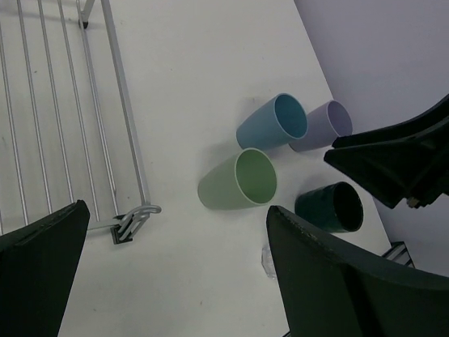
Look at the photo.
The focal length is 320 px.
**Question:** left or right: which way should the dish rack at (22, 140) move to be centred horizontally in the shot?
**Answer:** right

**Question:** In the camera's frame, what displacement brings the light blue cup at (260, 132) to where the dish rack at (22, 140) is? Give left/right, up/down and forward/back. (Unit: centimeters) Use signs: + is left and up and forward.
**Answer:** 31.4, -2.7, -13.6

